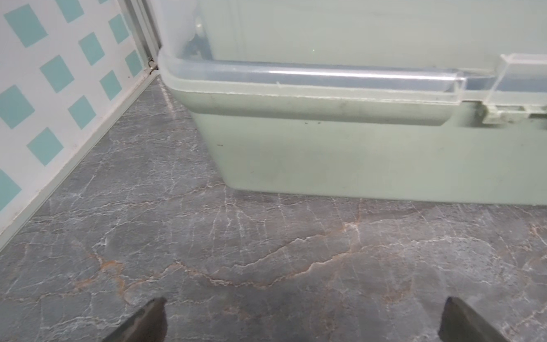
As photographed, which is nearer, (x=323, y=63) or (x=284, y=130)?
(x=323, y=63)

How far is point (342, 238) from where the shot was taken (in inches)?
8.28

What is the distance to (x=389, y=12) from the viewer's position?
121 mm

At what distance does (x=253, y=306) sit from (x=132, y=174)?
16.7 centimetres

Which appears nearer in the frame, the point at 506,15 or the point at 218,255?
the point at 506,15

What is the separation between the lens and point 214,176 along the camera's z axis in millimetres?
262

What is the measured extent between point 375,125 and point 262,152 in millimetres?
76

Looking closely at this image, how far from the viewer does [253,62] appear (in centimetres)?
14.4

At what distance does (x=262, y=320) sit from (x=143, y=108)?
0.897 feet

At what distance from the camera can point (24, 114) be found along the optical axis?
0.32 metres

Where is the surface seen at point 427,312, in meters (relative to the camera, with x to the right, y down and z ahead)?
(0.100, 0.086, 0.172)

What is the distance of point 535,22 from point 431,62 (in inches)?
1.79

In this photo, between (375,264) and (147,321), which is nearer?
(147,321)

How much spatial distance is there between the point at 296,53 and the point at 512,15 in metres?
0.10

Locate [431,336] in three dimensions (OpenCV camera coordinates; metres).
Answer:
(0.097, 0.095, 0.163)

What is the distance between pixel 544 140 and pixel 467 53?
7.4 centimetres

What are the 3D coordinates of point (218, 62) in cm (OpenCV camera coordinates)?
(-2.7, -5.2, 14.5)

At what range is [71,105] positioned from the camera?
36.2 cm

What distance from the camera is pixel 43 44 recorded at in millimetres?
324

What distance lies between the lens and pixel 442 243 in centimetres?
19.9

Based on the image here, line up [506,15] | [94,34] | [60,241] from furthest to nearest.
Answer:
[94,34], [60,241], [506,15]

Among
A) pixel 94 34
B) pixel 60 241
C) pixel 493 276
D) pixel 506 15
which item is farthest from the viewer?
pixel 94 34

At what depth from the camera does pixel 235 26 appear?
0.446 ft
